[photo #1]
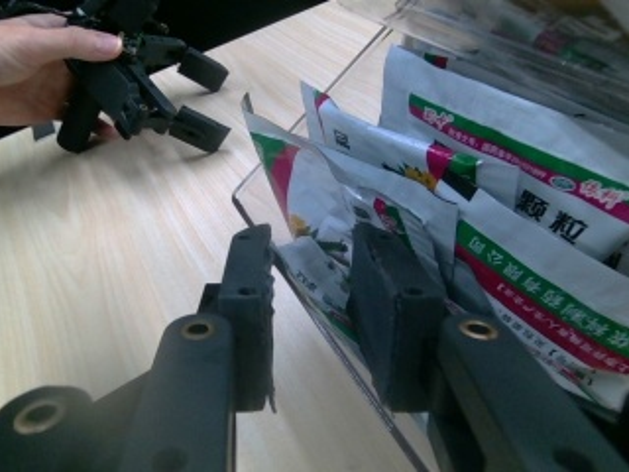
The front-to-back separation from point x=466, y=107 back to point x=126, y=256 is 15 centimeters.
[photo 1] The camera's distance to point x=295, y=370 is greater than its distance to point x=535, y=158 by 10 centimeters.
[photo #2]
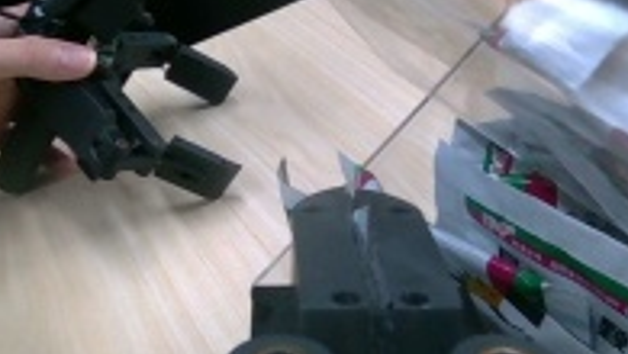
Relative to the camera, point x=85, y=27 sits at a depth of 35 centimeters.
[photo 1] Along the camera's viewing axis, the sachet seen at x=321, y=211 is 13 centimeters out.
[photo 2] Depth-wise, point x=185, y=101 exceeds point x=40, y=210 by 7 centimeters.
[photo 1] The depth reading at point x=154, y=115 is 28 centimeters.
